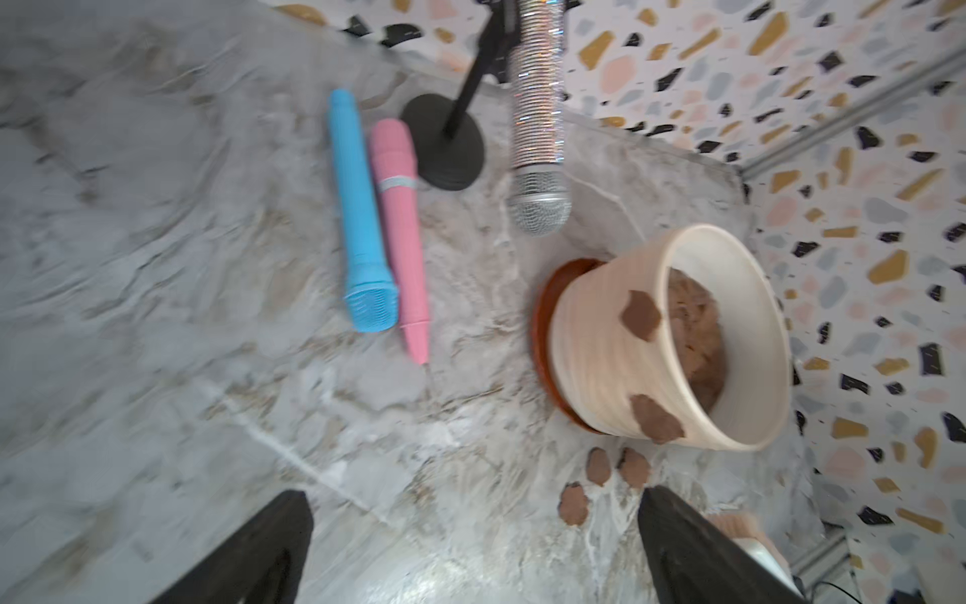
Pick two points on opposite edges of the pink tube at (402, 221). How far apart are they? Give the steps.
Physical size ≈ 23.3 cm
Opposite edges: (386, 119), (425, 362)
Size in pixels = √((425 − 386)² + (362 − 119)²) = 246 px
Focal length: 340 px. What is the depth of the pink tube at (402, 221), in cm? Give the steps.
Distance = focal length × physical size ÷ size in pixels = 340 × 23.3 ÷ 246 = 32.2 cm
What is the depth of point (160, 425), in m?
0.26
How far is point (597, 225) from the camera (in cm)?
51.5
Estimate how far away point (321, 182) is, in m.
0.34
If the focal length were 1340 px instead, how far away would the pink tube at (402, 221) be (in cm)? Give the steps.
Distance = focal length × physical size ÷ size in pixels = 1340 × 23.3 ÷ 246 = 126.9 cm
